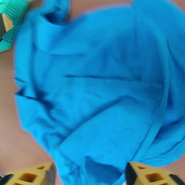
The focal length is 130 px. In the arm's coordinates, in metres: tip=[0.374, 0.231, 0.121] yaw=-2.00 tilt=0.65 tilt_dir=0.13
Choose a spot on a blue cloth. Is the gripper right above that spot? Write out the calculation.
Blue cloth: at (103, 91)
Where the gripper would land: (119, 139)
Offset right in the picture ≈ -0.025 m
Offset up in the picture ≈ 0.070 m
Picture right, in the arm's axes = (cos(yaw), sin(yaw)) = (cos(-2.00), sin(-2.00)) = (-0.416, -0.909)
Picture up, in the arm's axes = (-sin(yaw), cos(yaw)) = (0.909, -0.416)
Move = offset right * picture right + offset up * picture up = -0.025 * (-0.416, -0.909) + 0.070 * (0.909, -0.416) = (0.074, -0.006) m
Goal = tip + move = (0.374, 0.231) + (0.074, -0.006) = (0.448, 0.225) m
Distance to move = sqrt(0.074^2 + (-0.006)^2) = 0.074 m
Lined up (within 0.02 m)? 0.074 >= 0.02, so no
